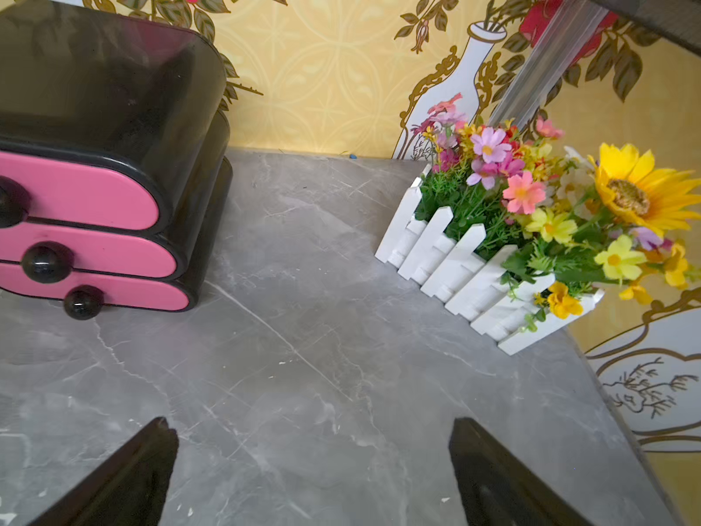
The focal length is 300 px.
| gripper tip distance to the flower box at (467, 268) (inches) | 11.9 |
